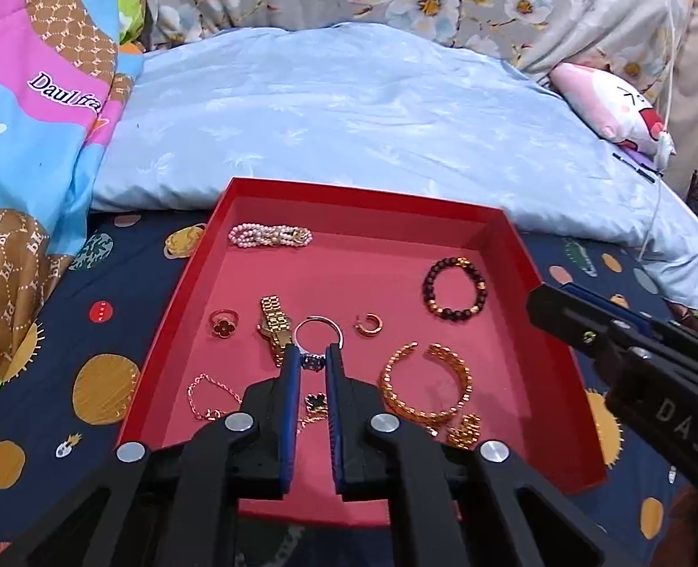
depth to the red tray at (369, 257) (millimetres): 297
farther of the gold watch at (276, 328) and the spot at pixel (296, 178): spot at pixel (296, 178)
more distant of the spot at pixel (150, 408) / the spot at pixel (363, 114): spot at pixel (363, 114)
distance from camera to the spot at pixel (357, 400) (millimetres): 90
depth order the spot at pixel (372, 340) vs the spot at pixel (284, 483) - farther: spot at pixel (372, 340)
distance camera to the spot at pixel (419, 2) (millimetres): 762
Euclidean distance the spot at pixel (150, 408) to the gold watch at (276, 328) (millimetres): 97
